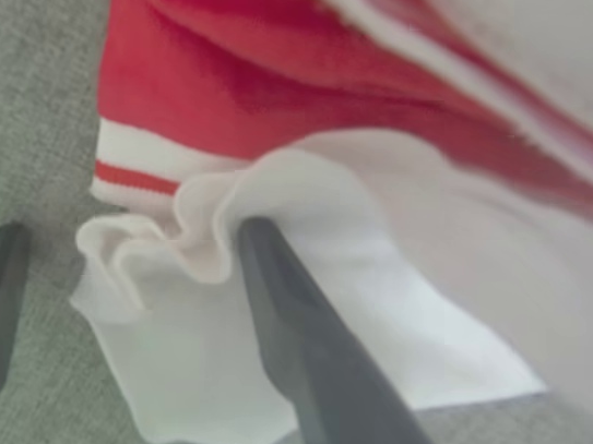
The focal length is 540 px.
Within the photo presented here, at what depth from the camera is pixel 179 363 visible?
10.2 centimetres

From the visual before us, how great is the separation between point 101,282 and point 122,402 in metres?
0.025

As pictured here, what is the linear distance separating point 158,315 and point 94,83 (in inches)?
1.76

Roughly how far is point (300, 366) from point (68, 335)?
4.4 centimetres

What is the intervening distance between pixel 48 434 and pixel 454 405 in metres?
0.081

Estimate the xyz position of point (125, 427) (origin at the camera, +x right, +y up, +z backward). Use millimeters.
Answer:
(-33, -41, -103)

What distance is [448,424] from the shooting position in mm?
118

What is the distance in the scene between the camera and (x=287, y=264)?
9.1 centimetres

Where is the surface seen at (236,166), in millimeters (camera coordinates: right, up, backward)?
(-10, 10, -93)

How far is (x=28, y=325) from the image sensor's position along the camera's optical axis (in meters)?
0.091

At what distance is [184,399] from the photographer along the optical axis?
10.4 centimetres

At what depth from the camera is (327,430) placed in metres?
0.071

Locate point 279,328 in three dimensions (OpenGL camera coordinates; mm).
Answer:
(-3, -16, -84)

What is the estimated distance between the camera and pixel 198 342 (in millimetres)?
102

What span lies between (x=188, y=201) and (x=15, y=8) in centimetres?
4.2

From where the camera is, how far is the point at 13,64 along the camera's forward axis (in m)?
0.074

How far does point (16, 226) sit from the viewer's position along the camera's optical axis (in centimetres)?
8.3
